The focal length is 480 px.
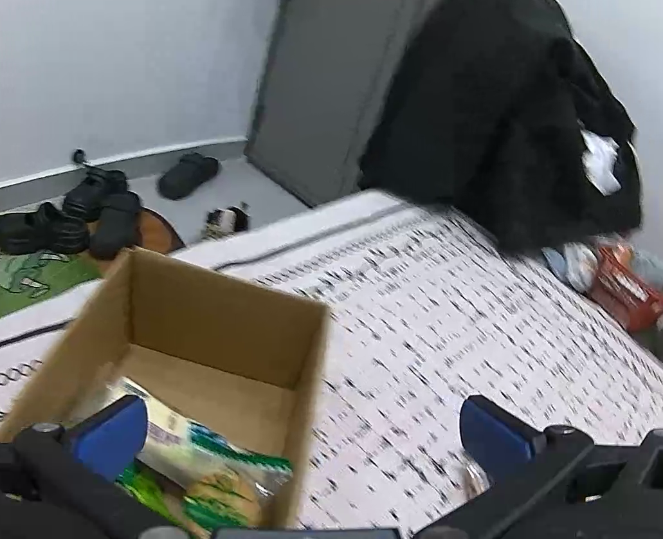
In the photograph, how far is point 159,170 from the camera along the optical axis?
4.600 feet

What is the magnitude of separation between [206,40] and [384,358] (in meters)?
1.20

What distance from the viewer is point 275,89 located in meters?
1.50

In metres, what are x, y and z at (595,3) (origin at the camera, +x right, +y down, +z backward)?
(0.574, -0.573, -0.800)

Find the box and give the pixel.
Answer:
(206,318)

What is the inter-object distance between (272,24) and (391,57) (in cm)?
46.5

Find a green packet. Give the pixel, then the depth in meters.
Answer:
(206, 467), 0.237 meters

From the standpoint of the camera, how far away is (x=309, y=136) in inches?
56.94

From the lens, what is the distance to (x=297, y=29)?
1.36 meters

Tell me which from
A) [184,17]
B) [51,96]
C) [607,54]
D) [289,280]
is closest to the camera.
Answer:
[289,280]

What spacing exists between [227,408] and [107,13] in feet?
3.65

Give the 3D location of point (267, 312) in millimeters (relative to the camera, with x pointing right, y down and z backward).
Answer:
(-43, 29, -322)

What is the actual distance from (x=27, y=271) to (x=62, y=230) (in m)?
0.13

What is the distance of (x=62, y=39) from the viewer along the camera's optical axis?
94.4 cm

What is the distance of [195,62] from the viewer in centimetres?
128.8

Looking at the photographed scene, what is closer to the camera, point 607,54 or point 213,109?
point 607,54

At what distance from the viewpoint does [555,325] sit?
1.717ft

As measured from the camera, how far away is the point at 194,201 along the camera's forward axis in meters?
1.36

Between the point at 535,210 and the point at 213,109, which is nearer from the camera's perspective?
the point at 535,210
